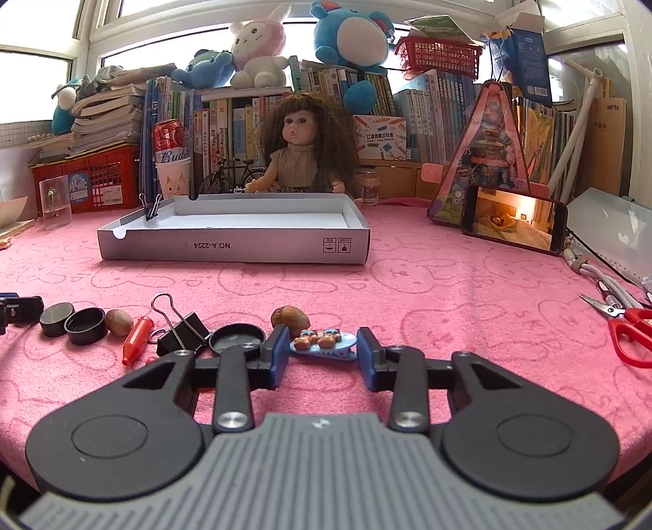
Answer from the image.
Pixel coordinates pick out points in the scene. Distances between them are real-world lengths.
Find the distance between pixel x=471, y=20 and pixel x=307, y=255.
About 36.5 inches
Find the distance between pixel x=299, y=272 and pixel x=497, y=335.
About 7.0 inches
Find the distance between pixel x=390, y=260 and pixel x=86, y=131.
About 29.2 inches
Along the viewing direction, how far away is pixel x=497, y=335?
About 7.2 inches
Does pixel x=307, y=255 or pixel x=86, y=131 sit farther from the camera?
Pixel x=86, y=131
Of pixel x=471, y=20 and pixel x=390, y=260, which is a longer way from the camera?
Pixel x=471, y=20
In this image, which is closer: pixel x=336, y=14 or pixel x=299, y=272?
Pixel x=299, y=272
